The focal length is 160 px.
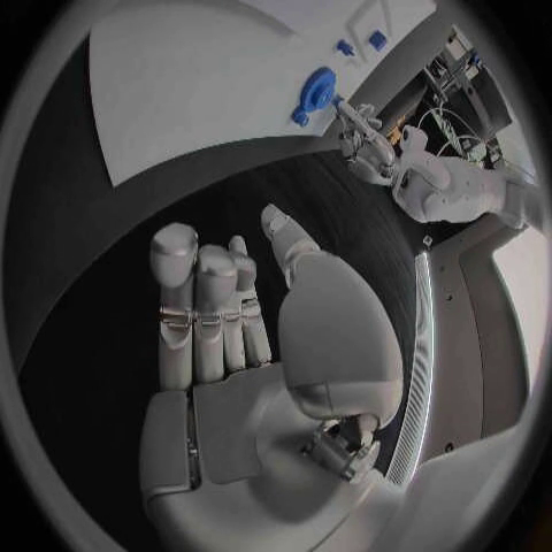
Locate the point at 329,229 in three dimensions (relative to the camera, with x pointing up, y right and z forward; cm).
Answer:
(28.2, 44.6, 112.4)

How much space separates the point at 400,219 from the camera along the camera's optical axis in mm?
1809

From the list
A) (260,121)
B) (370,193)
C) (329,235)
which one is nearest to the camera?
(260,121)

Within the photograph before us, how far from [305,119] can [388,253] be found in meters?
1.788

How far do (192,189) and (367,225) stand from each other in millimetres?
1626

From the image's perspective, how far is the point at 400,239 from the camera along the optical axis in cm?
167.2

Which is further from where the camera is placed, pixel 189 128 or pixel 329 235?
pixel 329 235

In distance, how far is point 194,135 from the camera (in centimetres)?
11.4

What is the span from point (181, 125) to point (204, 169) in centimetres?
7.7

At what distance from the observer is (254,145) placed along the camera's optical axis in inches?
8.01

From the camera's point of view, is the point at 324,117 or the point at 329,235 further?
the point at 329,235

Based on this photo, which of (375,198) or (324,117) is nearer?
(324,117)

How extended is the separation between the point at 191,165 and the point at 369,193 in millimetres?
1991

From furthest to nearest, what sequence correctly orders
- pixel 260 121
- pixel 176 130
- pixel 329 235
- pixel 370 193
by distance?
pixel 370 193 → pixel 329 235 → pixel 260 121 → pixel 176 130

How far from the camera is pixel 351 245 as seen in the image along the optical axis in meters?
1.199

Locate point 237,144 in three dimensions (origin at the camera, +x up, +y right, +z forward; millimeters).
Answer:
(140, -45, 177)

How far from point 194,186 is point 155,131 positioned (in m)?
0.103

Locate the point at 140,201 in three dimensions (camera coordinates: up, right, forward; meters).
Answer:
(0.064, -0.141, 0.125)

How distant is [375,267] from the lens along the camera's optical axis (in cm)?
127.5

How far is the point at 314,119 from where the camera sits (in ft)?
0.730

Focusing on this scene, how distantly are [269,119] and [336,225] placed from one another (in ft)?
3.753

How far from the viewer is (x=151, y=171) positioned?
0.112 metres

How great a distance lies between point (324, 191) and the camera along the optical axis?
1.198m
